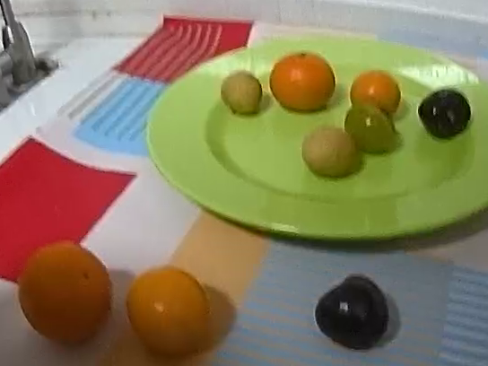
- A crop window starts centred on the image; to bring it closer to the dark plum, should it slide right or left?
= right
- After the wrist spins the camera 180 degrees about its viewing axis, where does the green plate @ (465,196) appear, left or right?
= left
